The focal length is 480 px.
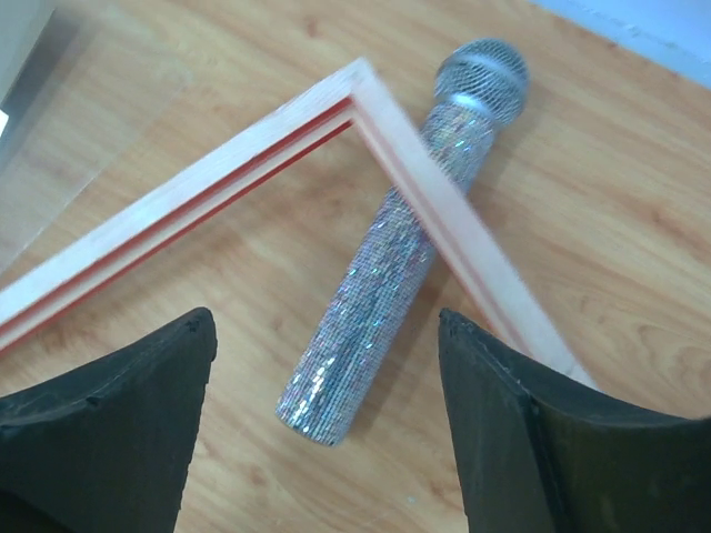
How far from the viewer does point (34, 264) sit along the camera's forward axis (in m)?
0.288

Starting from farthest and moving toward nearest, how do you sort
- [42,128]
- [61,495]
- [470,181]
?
[42,128] → [470,181] → [61,495]

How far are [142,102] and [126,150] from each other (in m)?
0.034

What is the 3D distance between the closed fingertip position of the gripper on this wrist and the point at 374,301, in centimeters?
8.8

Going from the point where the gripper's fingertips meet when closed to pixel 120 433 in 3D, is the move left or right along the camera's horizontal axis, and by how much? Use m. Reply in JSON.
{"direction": "left", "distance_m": 0.033}

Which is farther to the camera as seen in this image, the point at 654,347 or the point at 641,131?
the point at 641,131

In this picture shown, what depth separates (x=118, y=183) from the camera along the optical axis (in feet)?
0.971

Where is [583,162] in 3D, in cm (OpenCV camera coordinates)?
(13.5, -6.1, 28.4)

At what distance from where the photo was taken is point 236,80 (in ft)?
1.004

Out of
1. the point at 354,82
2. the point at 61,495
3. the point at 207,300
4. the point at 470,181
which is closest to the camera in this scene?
the point at 61,495

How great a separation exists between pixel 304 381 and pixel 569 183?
190 millimetres

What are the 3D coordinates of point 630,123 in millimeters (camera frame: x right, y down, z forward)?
(165, -86, 288)

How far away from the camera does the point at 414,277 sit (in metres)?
0.241

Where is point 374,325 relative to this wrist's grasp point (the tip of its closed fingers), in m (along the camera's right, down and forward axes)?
(0.020, 0.012, 0.085)

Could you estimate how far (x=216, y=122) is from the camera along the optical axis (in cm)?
30.1

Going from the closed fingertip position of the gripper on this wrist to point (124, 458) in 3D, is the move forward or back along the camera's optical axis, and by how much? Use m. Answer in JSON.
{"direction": "back", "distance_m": 0.061}

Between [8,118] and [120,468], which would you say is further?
[8,118]

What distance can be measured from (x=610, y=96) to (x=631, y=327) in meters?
0.140

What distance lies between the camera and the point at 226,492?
257 millimetres

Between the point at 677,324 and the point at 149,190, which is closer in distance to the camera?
the point at 677,324

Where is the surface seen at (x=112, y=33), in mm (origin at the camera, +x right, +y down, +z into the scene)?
(-166, -159, 317)

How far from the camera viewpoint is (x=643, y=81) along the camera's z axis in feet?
0.960

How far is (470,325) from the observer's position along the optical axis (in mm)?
123

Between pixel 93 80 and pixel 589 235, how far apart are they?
0.329 metres

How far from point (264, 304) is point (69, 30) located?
239mm

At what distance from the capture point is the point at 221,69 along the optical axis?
308 mm

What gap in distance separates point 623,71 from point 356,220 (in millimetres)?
189
